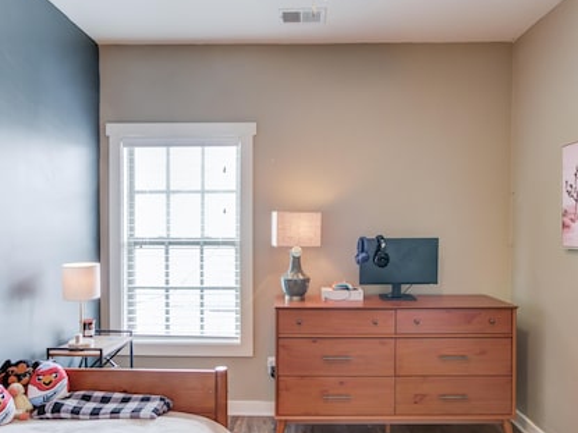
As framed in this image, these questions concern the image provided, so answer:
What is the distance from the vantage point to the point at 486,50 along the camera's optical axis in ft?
10.6

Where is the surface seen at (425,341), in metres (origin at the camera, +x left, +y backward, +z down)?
(-0.84, -2.68, 0.77)

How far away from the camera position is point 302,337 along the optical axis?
2681mm

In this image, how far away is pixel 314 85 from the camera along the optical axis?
10.7ft

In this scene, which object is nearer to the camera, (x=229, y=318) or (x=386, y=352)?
(x=386, y=352)

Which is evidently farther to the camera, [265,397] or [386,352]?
[265,397]

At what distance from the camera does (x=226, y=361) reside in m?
3.23

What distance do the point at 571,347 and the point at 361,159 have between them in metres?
1.75

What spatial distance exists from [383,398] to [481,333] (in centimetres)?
72

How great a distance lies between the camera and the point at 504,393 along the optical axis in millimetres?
2672

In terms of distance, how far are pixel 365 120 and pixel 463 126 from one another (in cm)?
71

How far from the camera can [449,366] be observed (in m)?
2.67

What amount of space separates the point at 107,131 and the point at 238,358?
193 cm

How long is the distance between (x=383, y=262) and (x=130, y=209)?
6.20ft

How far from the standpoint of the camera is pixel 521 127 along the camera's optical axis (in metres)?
3.09

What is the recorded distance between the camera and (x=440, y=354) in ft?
8.78

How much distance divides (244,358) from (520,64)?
2.87 meters

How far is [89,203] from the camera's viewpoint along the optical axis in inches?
124

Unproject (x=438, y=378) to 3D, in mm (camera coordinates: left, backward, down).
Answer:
(-913, -2668, 991)

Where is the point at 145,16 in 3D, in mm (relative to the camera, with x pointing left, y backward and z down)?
(910, -2858, -1270)
